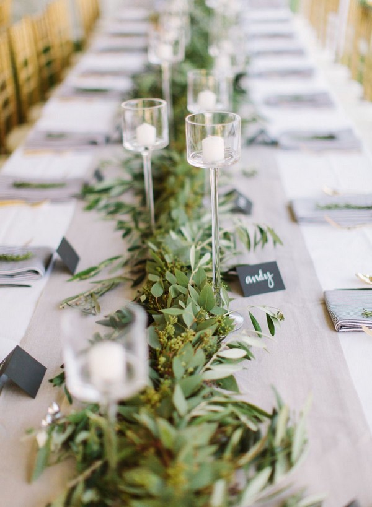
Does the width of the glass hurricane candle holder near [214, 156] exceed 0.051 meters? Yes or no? Yes
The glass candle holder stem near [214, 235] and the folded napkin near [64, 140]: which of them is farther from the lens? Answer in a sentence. That would be the folded napkin.
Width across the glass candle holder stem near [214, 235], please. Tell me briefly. Something like 0.01 meters.
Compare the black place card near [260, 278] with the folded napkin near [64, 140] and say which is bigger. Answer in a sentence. The folded napkin comes out bigger.
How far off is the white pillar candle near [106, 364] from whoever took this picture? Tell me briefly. 1.06 meters or so.
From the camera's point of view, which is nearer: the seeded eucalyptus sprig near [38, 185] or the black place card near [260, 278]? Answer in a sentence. That would be the black place card.
